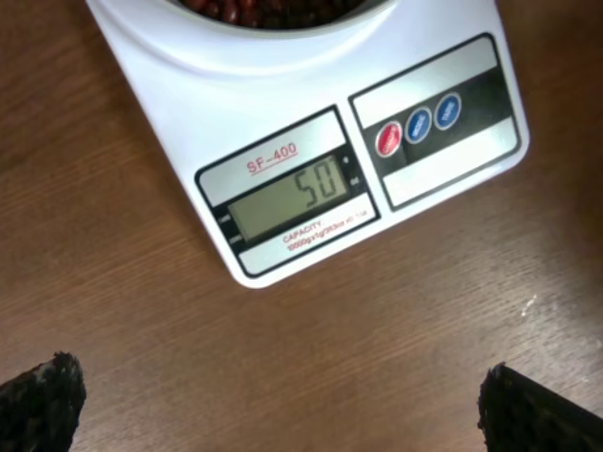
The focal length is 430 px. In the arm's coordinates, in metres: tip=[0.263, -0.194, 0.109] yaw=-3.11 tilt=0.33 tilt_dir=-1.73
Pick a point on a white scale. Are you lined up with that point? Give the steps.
White scale: pixel (334, 124)
Going straight down, the gripper lands at: (273, 279)
Offset right in the image ≈ 0.025 m
Offset up in the image ≈ 0.069 m
Image right, in the arm's axes = (cos(yaw), sin(yaw)) = (cos(-3.11), sin(-3.11)) = (-1.000, -0.032)
Image up, in the arm's axes = (-sin(yaw), cos(yaw)) = (0.032, -1.000)
Move = offset right × image right + offset up × image up = 0.025 × (-1.000, -0.032) + 0.069 × (0.032, -1.000) = (-0.023, -0.070) m
Target = tip + move = (0.263, -0.194) + (-0.023, -0.070) = (0.240, -0.264) m
Distance to move = √((-0.023)² + (-0.070)²) = 0.074 m
Lined up (within 0.02 m)? 0.074 ≥ 0.02, so no
